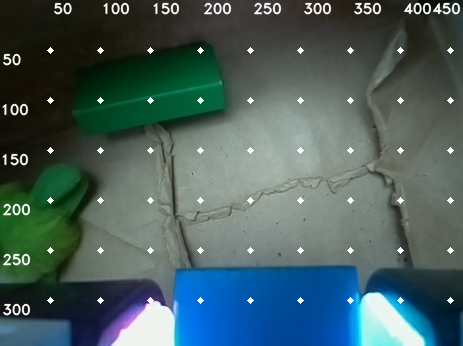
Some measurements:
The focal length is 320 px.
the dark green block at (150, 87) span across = 1.3 inches
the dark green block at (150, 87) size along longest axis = 2.5 inches
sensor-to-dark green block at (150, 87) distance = 5.4 inches
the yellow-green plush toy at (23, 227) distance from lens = 5.0 inches
